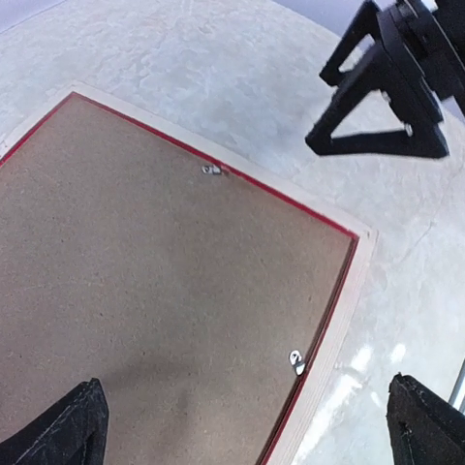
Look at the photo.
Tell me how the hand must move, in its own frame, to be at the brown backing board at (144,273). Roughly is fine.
3 inches left, 2 inches down, 6 inches forward
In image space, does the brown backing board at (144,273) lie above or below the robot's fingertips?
above
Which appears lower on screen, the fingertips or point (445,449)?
point (445,449)
